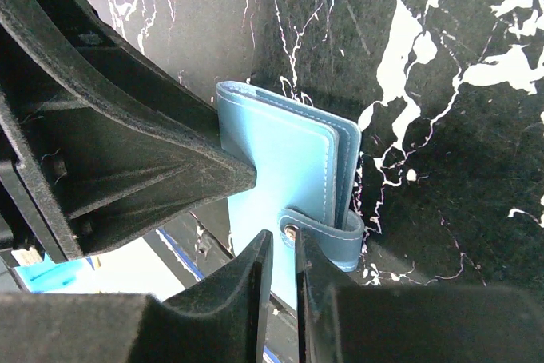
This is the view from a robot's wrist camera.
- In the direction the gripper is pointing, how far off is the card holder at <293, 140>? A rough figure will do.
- 1 in
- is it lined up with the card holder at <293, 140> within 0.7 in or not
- no
